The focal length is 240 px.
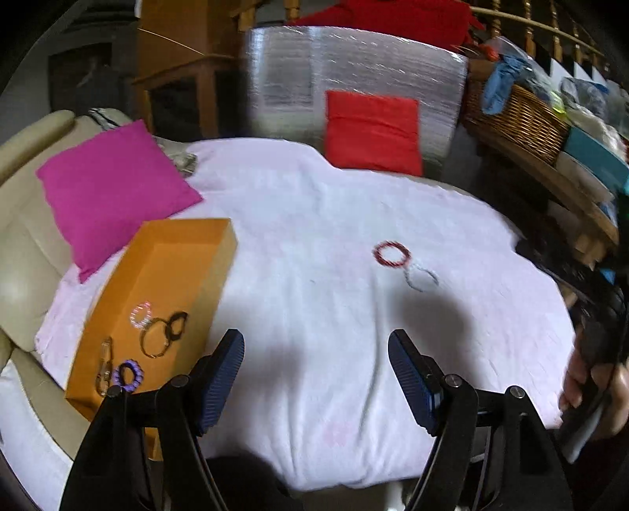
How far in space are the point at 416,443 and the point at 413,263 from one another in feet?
0.989

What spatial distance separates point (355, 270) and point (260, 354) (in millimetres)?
207

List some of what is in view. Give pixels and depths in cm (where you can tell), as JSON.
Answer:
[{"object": "cream sofa", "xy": [24, 244]}, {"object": "silver foil panel", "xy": [354, 71], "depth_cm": 76.5}, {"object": "magenta cushion", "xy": [110, 189]}, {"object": "orange box", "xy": [189, 252], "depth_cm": 41.4}, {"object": "pale pink cloth", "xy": [315, 220], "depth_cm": 50.4}, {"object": "wicker basket", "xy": [519, 114]}]

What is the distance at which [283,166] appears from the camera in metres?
0.657

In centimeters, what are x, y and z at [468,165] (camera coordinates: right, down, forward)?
(79.8, -53.8, 97.5)

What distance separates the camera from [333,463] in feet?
0.675

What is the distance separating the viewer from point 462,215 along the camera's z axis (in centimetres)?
57.3

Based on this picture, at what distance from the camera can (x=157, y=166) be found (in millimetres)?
496

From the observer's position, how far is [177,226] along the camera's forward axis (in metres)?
0.391

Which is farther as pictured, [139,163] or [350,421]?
[139,163]

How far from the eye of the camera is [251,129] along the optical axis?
1014 millimetres

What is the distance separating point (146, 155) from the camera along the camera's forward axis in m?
0.477

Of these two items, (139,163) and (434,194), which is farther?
(434,194)

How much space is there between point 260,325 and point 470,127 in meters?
1.132

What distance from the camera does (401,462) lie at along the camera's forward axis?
0.197 m

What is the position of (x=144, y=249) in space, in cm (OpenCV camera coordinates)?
(-33.3, -4.0, 38.9)

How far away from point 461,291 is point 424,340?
139mm

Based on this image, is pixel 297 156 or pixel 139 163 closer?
pixel 139 163
